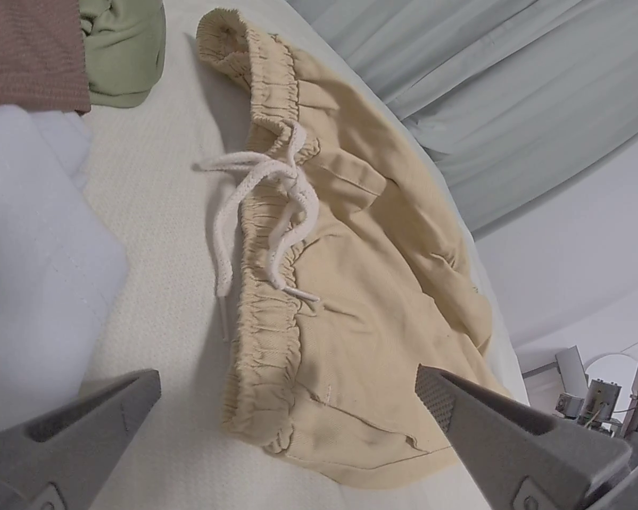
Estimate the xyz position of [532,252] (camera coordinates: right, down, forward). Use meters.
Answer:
(1.535, 0.005, 1.735)

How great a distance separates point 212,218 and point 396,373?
157 millimetres

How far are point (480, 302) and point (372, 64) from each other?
111.6 cm

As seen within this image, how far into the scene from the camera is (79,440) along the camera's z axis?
43mm

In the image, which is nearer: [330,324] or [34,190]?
[34,190]

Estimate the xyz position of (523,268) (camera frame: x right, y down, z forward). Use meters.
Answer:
(1.475, 0.116, 1.761)

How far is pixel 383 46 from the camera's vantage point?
95.1 centimetres

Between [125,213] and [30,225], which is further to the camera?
[125,213]

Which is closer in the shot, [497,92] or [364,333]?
[364,333]

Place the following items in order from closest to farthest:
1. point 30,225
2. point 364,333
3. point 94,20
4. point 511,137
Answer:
point 30,225 → point 94,20 → point 364,333 → point 511,137

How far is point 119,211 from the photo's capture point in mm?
93

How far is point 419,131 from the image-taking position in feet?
4.219

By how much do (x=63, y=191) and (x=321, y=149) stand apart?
5.16 inches

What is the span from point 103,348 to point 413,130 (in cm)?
147.8

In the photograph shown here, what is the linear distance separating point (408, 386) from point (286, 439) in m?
0.125

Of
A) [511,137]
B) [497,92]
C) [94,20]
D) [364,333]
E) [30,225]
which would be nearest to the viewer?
[30,225]

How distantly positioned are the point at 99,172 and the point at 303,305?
112 millimetres

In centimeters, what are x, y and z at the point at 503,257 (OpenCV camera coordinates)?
(136.8, 3.5, 187.1)

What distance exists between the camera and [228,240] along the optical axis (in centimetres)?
12.8

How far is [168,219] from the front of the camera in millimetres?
109

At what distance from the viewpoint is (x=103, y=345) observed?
0.073 metres

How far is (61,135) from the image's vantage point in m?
0.067

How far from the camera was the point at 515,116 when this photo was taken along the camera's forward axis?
1.207 m
